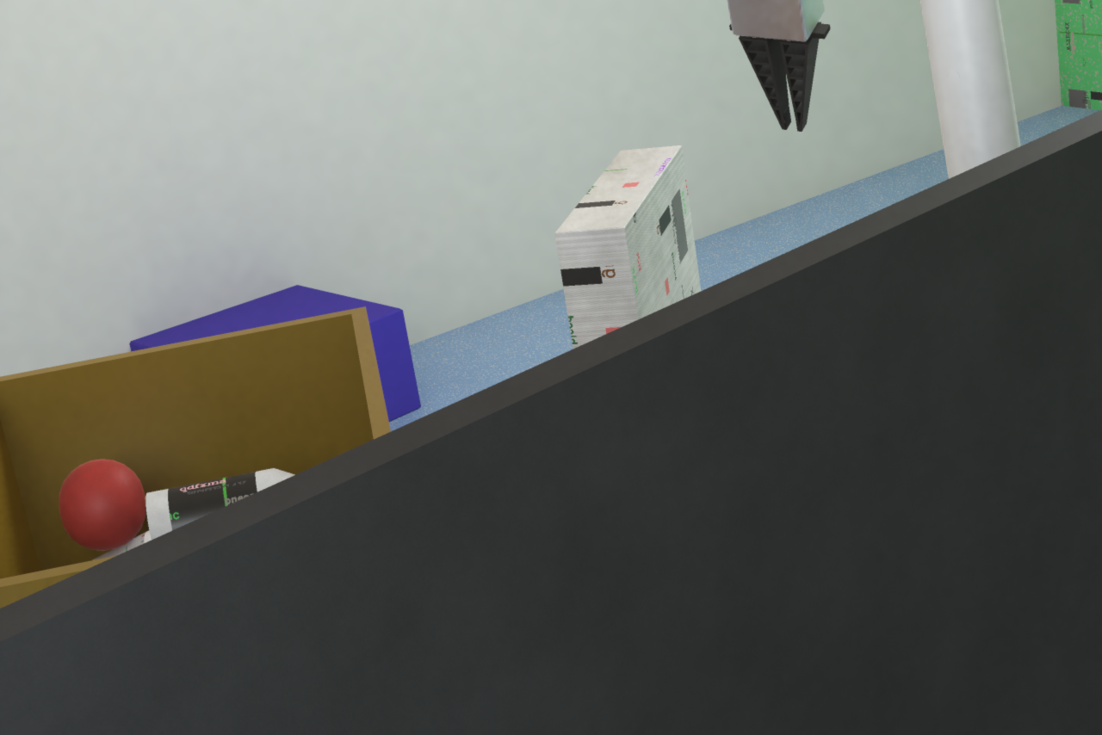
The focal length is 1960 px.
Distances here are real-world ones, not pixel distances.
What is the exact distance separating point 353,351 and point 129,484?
0.736ft

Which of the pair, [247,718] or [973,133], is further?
[973,133]

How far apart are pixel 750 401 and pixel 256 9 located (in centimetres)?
333.7

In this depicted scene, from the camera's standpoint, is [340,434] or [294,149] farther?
[294,149]

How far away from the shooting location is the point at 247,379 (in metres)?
1.508

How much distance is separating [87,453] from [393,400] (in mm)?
2348

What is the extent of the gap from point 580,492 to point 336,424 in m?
0.871

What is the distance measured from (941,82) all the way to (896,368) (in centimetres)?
73.1

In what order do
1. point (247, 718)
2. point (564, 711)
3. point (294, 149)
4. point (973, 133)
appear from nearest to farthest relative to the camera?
point (247, 718) < point (564, 711) < point (973, 133) < point (294, 149)

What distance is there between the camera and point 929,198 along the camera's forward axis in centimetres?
79.6

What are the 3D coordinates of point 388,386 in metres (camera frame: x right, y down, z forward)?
(-0.319, 0.036, 3.842)

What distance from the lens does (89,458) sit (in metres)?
1.509

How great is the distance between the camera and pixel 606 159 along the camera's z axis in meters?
4.492

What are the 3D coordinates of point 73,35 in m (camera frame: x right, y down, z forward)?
(-0.905, -0.629, 3.711)

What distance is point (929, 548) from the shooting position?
0.817m

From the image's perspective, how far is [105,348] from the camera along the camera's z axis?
3875 millimetres

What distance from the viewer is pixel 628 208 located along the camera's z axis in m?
1.457

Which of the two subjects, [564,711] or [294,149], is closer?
[564,711]

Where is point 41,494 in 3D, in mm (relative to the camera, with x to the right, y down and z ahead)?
(-394, 98, 1513)

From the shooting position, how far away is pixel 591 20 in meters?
4.391

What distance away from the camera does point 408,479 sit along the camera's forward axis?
625mm

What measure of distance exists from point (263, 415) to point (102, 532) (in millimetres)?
201

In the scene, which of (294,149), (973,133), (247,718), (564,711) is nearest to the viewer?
(247,718)
